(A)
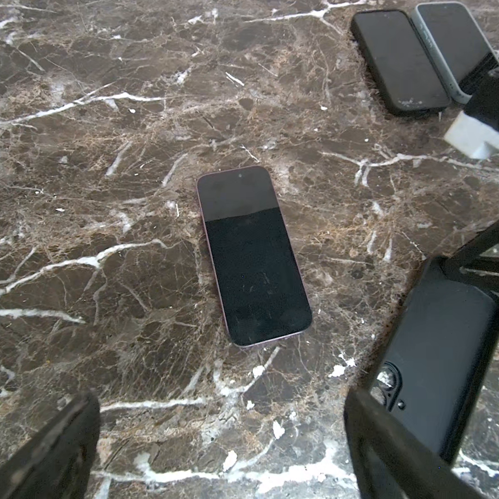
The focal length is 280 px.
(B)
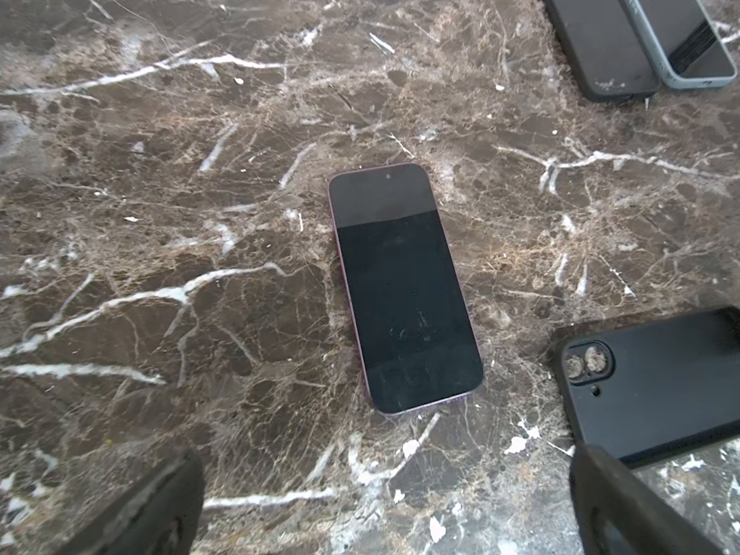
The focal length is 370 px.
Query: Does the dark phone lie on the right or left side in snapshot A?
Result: right
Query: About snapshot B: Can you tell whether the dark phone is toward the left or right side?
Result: right
